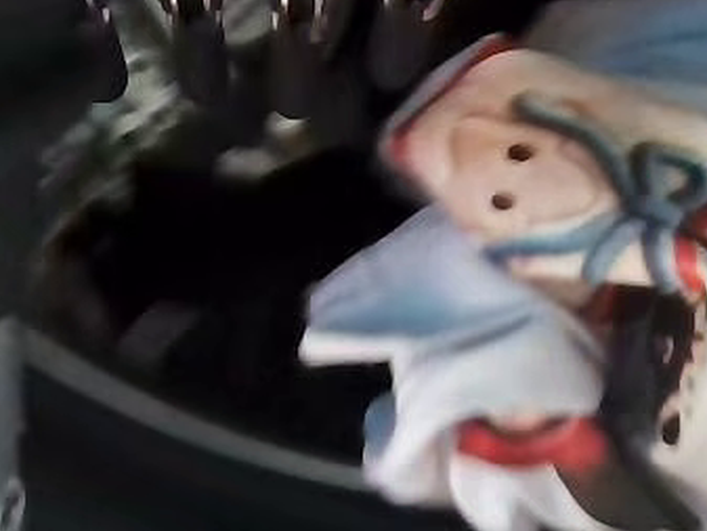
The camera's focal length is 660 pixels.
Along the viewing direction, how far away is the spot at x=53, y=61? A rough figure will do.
around 6cm
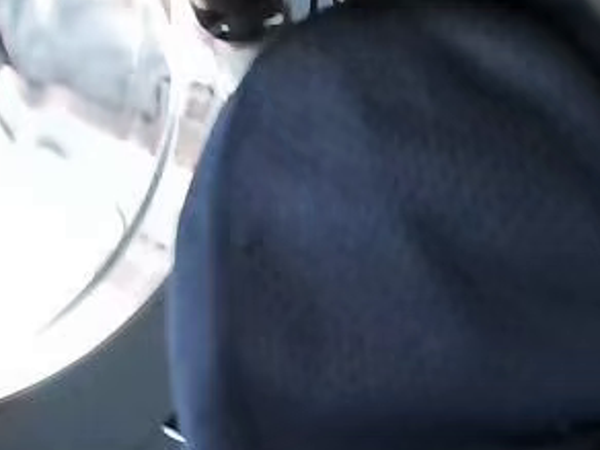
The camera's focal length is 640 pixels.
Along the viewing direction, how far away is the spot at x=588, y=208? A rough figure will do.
around 8cm
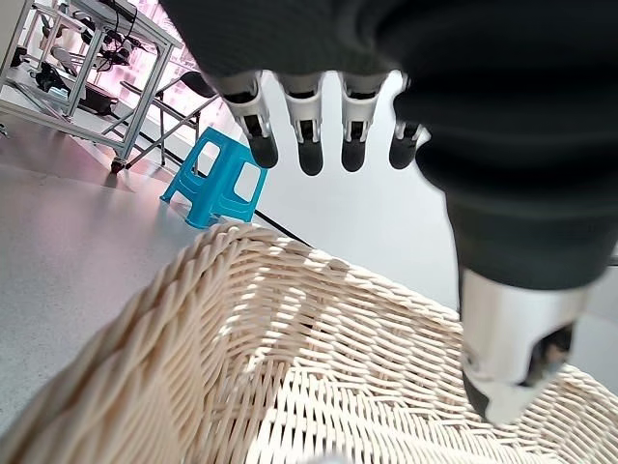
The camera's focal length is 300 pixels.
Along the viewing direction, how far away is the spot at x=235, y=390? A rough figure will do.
around 18cm
